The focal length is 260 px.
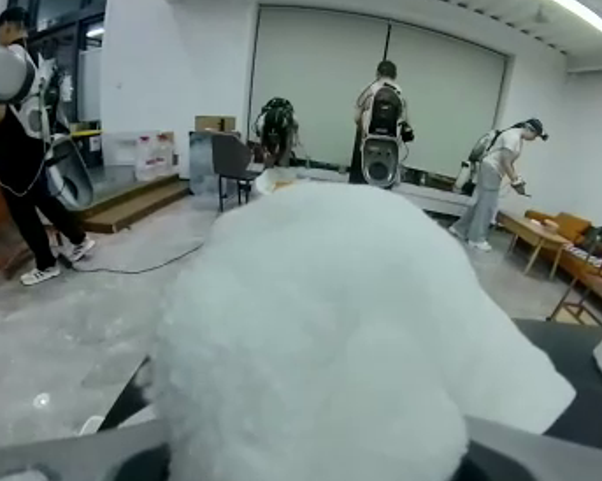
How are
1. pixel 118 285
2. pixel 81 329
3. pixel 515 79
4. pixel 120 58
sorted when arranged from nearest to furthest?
pixel 81 329, pixel 118 285, pixel 515 79, pixel 120 58

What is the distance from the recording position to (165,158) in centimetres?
352.7

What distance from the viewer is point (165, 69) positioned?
3375 millimetres

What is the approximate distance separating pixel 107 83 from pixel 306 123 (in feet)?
10.477

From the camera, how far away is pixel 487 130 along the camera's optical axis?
3315 millimetres

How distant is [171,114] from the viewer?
361.6cm

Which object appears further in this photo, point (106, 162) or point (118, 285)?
point (106, 162)

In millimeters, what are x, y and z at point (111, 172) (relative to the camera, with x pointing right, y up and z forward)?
(-2687, 1003, 3400)

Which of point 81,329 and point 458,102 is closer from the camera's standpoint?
point 81,329

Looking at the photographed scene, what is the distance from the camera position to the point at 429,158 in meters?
3.640

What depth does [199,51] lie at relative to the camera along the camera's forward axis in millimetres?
3263

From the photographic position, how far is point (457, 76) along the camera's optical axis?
10.262 feet

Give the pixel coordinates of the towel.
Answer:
[309, 339]

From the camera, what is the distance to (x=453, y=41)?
295.0cm

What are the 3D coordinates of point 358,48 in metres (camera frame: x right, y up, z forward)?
(0.730, 2.627, 3.210)

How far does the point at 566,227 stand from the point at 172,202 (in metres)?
4.912

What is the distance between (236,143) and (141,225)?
1.185m

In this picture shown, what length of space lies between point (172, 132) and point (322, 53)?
2.364 m
